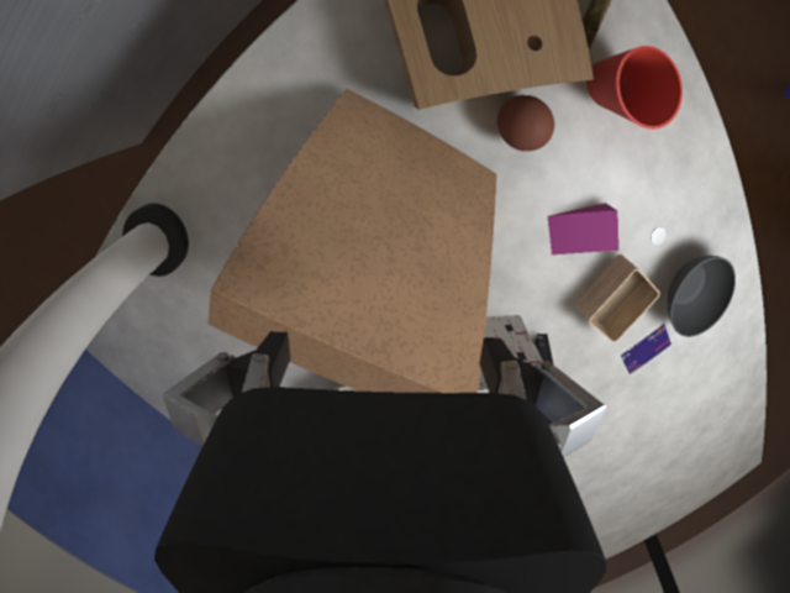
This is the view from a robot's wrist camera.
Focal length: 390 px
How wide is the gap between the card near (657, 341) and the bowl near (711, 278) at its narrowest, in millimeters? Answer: about 27 millimeters
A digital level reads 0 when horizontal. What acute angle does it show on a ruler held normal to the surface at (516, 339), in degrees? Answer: about 0°
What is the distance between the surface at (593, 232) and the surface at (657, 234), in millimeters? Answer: about 111 millimeters
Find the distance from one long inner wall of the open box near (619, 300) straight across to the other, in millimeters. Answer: about 61 millimeters
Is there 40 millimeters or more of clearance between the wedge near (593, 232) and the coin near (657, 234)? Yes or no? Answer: yes
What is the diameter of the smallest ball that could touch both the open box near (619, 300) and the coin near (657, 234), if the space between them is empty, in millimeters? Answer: about 41 millimeters
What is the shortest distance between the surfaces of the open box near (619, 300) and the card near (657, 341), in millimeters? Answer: about 78 millimeters
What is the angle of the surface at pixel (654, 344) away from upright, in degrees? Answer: about 90°
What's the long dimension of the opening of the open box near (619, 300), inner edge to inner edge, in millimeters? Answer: about 87 millimeters
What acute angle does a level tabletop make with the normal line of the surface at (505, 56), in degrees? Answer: about 90°
